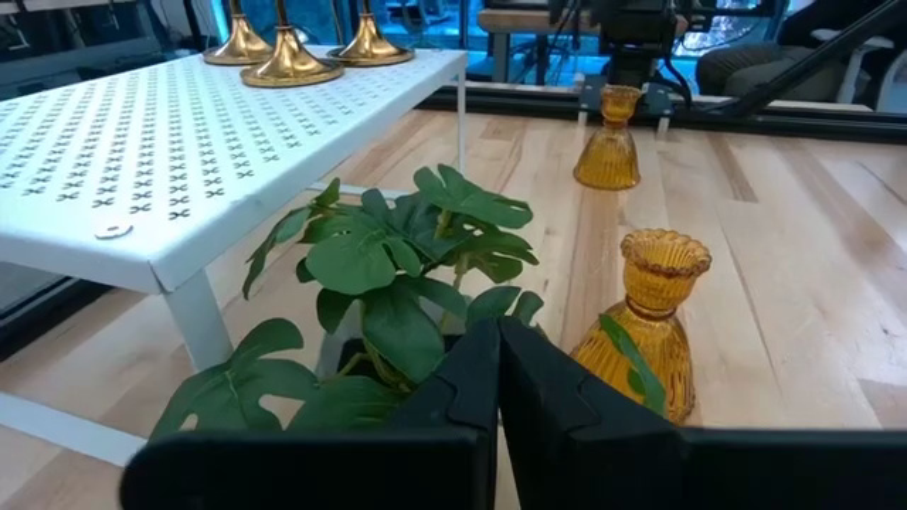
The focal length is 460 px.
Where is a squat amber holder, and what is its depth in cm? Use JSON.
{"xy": [605, 170], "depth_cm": 47.6}
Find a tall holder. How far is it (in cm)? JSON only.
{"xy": [291, 70], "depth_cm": 29.2}
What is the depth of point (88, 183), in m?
0.17
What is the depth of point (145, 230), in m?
0.14
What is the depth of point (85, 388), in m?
0.26
